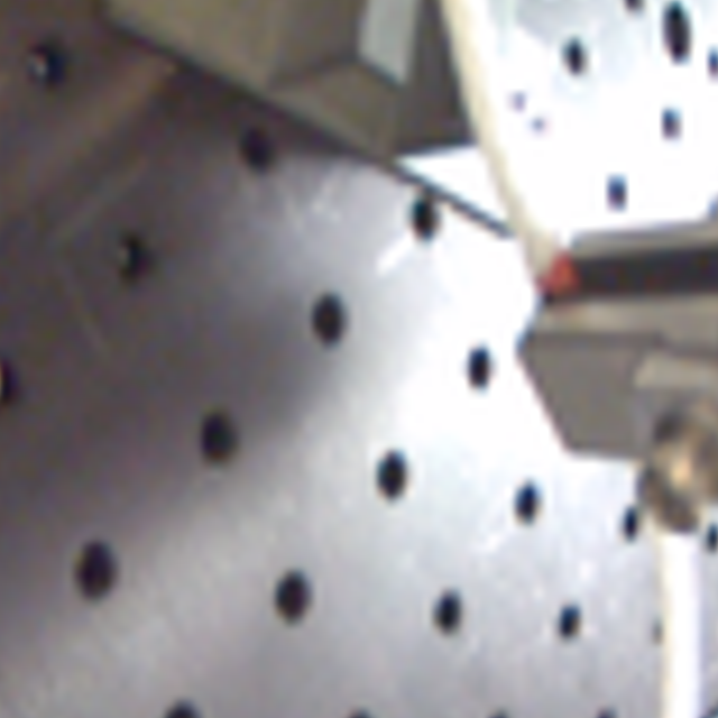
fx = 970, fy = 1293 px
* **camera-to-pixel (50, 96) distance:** 13.0 centimeters
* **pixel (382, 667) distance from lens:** 16.9 centimeters
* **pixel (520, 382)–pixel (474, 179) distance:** 3.3 centimeters
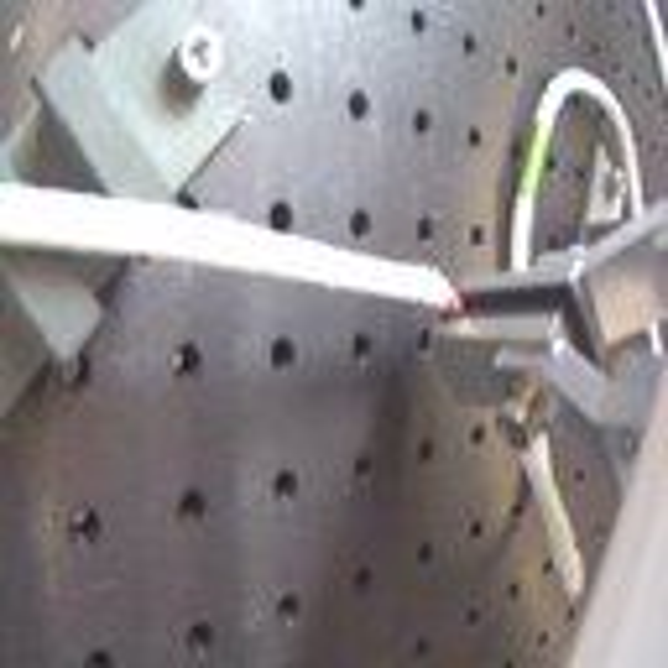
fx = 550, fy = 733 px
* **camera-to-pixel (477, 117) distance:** 17.7 centimeters
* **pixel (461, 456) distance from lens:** 17.3 centimeters
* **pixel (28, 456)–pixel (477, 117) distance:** 15.4 centimeters
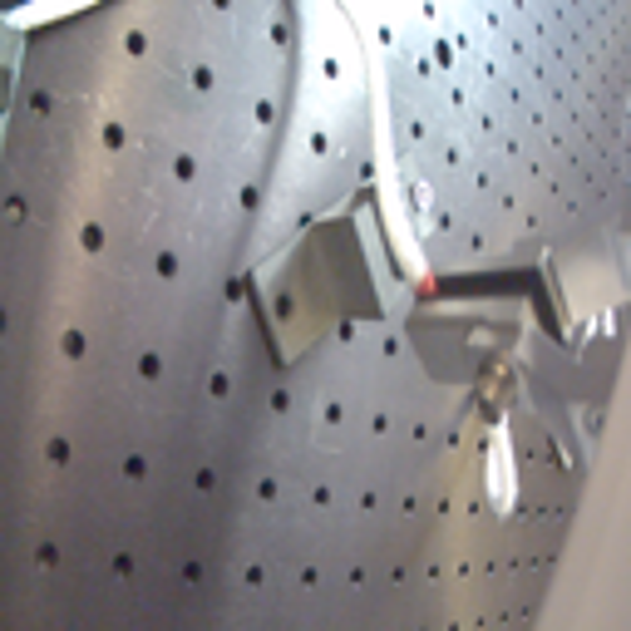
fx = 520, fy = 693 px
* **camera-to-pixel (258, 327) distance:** 17.9 centimeters
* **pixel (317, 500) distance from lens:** 20.4 centimeters
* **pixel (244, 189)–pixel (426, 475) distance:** 12.6 centimeters
